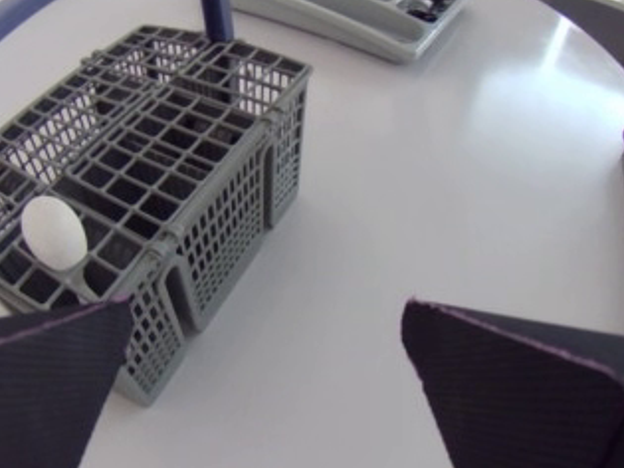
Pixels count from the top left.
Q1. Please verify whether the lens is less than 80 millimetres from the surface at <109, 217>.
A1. no

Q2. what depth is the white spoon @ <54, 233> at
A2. 157 millimetres

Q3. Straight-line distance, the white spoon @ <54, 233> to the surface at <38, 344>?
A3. 112 millimetres

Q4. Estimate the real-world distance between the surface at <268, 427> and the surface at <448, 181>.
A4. 259 millimetres

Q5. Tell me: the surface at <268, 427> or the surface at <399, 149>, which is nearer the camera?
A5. the surface at <268, 427>

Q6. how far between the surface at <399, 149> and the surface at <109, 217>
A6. 285 millimetres

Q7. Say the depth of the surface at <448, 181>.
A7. 390 millimetres

